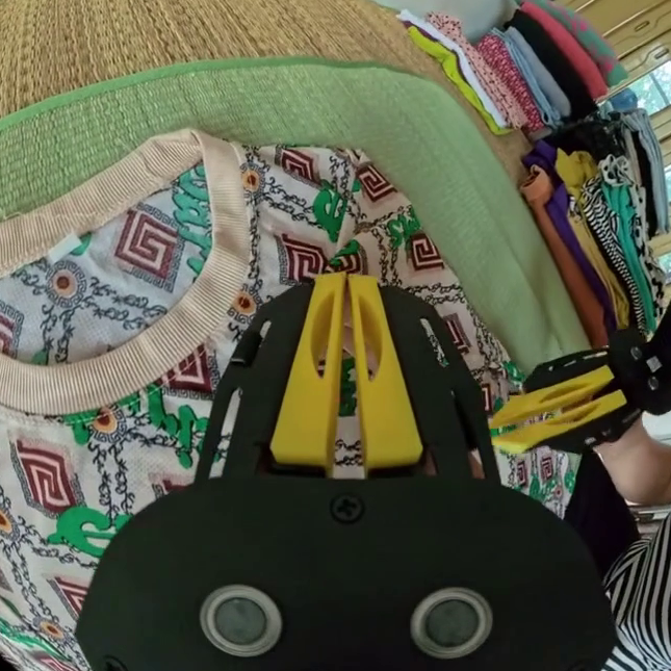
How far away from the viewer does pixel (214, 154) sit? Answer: About 14.7 centimetres.
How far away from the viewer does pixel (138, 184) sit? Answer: About 13.5 centimetres.
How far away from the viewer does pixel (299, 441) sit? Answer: About 6.9 centimetres.
